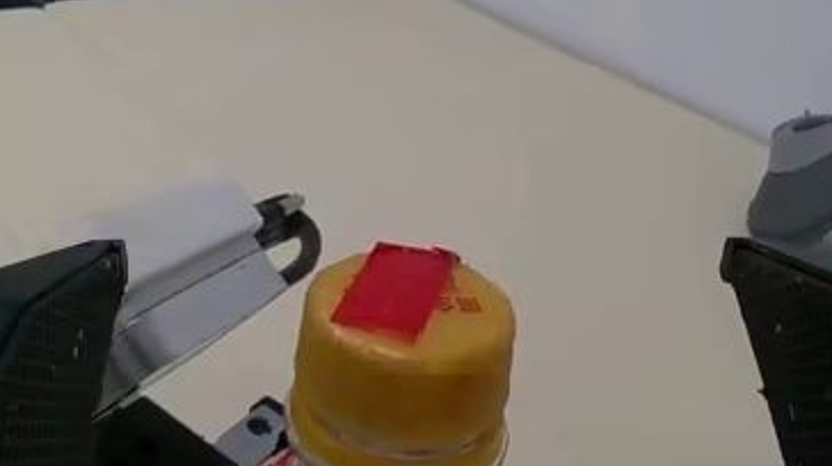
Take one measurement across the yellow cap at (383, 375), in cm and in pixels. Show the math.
Physical span ~ 2.6 cm
Opposite edges: (295, 369), (507, 384)
Apparent span = sqrt((507 - 295)**2 + (384 - 369)**2) = 213 px
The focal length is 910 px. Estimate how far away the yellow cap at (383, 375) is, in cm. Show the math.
Distance = focal length * physical span / apparent span = 910 * 2.6 / 213 = 11.1 cm
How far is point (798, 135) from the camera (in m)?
0.564
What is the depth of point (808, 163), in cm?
52.5
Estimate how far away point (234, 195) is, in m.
0.177
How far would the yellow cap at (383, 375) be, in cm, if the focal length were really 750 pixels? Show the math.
Distance = focal length * physical span / apparent span = 750 * 2.6 / 213 = 9.2 cm
